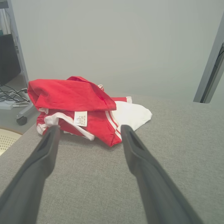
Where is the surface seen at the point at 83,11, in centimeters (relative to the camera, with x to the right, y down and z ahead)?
(-13.1, -45.8, 69.6)

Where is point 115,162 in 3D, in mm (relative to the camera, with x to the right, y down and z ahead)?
(5, 87, 261)

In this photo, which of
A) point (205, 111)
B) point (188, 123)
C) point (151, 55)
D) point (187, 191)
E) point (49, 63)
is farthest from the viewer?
point (49, 63)

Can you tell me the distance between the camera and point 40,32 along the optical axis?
2.611 feet

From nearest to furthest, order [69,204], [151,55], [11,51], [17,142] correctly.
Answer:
[69,204] → [17,142] → [151,55] → [11,51]

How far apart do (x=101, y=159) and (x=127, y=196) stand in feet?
0.245

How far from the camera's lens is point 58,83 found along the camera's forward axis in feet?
1.017

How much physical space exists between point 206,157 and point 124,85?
23.55 inches

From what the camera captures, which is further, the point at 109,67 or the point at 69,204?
the point at 109,67

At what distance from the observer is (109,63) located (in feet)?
2.587

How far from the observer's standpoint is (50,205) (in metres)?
0.198

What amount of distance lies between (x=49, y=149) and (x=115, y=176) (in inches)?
7.29

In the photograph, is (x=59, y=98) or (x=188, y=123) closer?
(x=59, y=98)

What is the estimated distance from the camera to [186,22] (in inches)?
24.79

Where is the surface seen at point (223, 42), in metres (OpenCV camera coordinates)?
(0.427, -0.271, 0.638)

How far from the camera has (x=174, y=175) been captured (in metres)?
0.244

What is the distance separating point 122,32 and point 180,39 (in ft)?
0.784

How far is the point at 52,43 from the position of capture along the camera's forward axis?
81.0cm

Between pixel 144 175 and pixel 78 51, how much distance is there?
825 millimetres

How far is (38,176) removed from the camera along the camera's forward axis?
0.068m

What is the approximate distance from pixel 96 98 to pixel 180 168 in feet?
0.617

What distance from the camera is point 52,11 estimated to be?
2.386 ft

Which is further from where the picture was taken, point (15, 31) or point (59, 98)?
point (15, 31)
